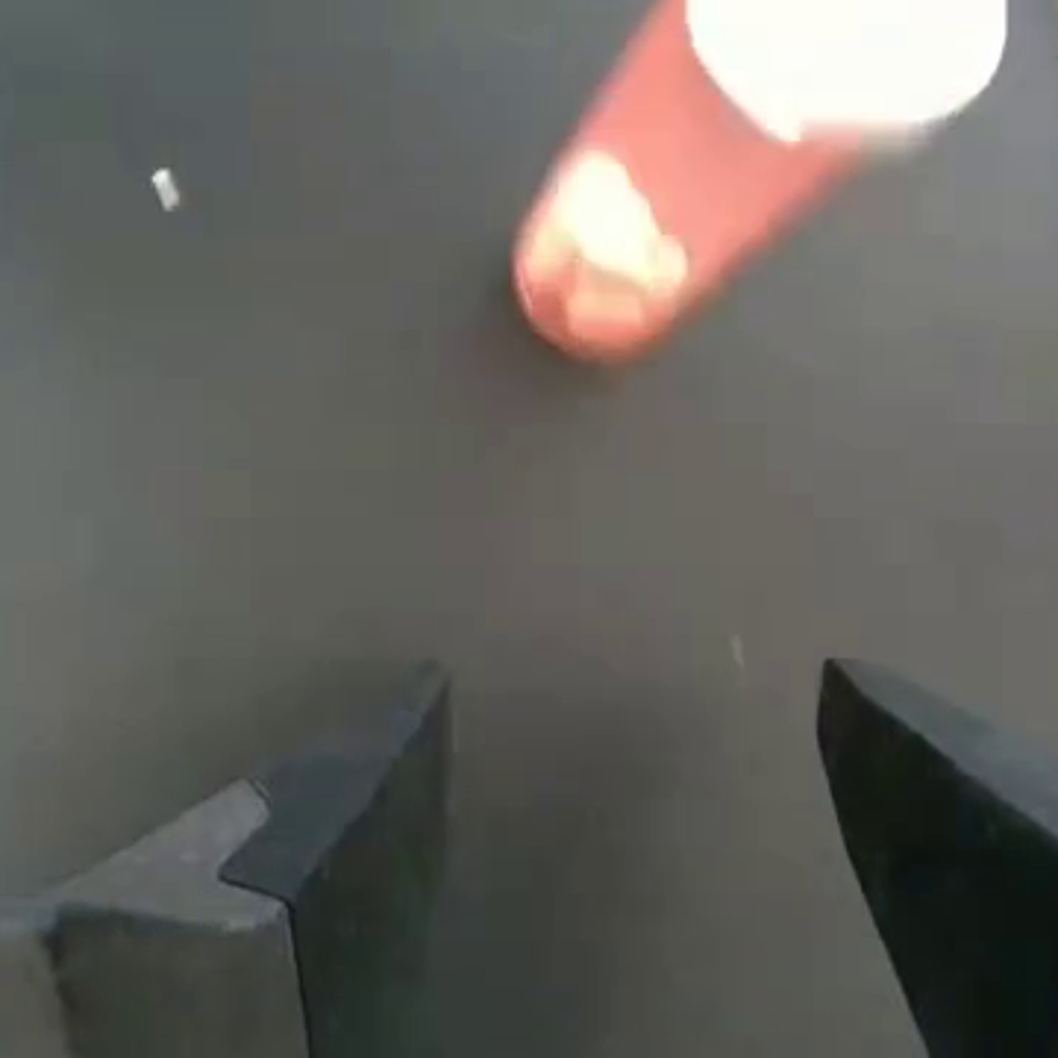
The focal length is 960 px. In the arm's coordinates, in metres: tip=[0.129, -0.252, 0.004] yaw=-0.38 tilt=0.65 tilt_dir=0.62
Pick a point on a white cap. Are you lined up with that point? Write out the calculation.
White cap: pixel (821, 63)
Spot straight below the gripper: (598, 704)
Error right in the picture ≈ -0.006 m, ignoring height (the point only appears right of the landing spot because of the viewpoint)
Error up in the picture ≈ 0.049 m
Picture right, in the arm's axes = (cos(yaw), sin(yaw)) = (cos(-0.38), sin(-0.38)) = (0.929, -0.371)
Picture up, in the arm's axes = (-sin(yaw), cos(yaw)) = (0.371, 0.929)
Move = error right × picture right + error up × picture up = -0.006 × (0.929, -0.371) + 0.049 × (0.371, 0.929) = (0.013, 0.048) m
Target = tip + move = (0.129, -0.252) + (0.013, 0.048) = (0.142, -0.204) m
Length of the move = √(0.013² + 0.048²) = 0.050 m
Lined up (within 0.02 m)? 0.050 ≥ 0.02, so no
